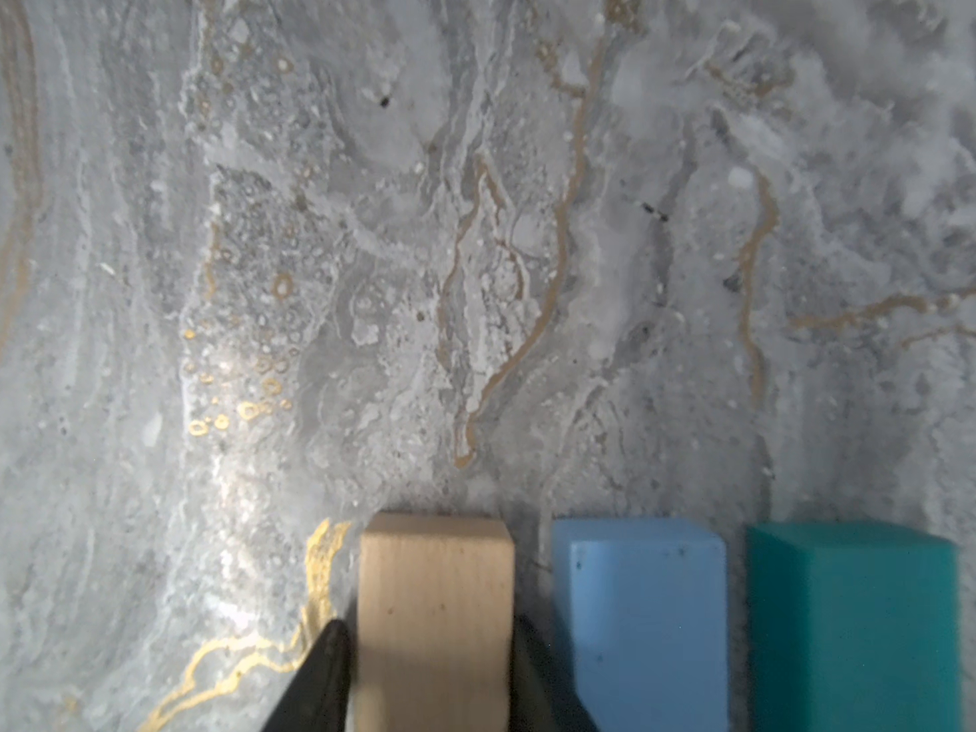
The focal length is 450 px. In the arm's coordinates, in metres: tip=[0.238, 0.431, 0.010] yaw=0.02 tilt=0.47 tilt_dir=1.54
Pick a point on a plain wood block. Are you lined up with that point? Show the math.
Plain wood block: at (436, 575)
Where the gripper would land: (432, 645)
Error right in the image ≈ 0.000 m
Error up in the image ≈ 0.020 m
Image right, in the arm's axes = (cos(yaw), sin(yaw)) = (cos(0.02), sin(0.02)) = (1.000, 0.020)
Image up, in the arm's axes = (-sin(yaw), cos(yaw)) = (-0.020, 1.000)
Move = error right × image right + error up × image up = 0.000 × (1.000, 0.020) + 0.020 × (-0.020, 1.000) = (0.000, 0.020) m
Goal = tip + move = (0.238, 0.431) + (0.000, 0.020) = (0.238, 0.451) m
Distance to move = √(0.000² + 0.020²) = 0.02000 m
Lined up (within 0.02 m)? 0.02000 ≥ 0.02, so no
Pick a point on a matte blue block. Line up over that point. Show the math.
Matte blue block: at (639, 623)
Where the gripper would land: (432, 645)
Error right in the image ≈ 0.038 m
Error up in the image ≈ 0.011 m
Image right, in the arm's axes = (cos(yaw), sin(yaw)) = (cos(0.02), sin(0.02)) = (1.000, 0.020)
Image up, in the arm's axes = (-sin(yaw), cos(yaw)) = (-0.020, 1.000)
Move = error right × image right + error up × image up = 0.038 × (1.000, 0.020) + 0.011 × (-0.020, 1.000) = (0.038, 0.012) m
Goal = tip + move = (0.238, 0.431) + (0.038, 0.012) = (0.276, 0.443) m
Distance to move = √(0.038² + 0.012²) = 0.040 m
Lined up already (within 0.02 m)? 0.040 ≥ 0.02, so no
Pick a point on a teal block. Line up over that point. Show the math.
Teal block: at (847, 637)
Where the gripper would land: (432, 645)
Error right in the image ≈ 0.075 m
Error up in the image ≈ 0.009 m
Image right, in the arm's axes = (cos(yaw), sin(yaw)) = (cos(0.02), sin(0.02)) = (1.000, 0.020)
Image up, in the arm's axes = (-sin(yaw), cos(yaw)) = (-0.020, 1.000)
Move = error right × image right + error up × image up = 0.075 × (1.000, 0.020) + 0.009 × (-0.020, 1.000) = (0.075, 0.010) m
Goal = tip + move = (0.238, 0.431) + (0.075, 0.010) = (0.313, 0.441) m
Distance to move = √(0.075² + 0.010²) = 0.076 m
Lined up already (within 0.02 m)? 0.076 ≥ 0.02, so no
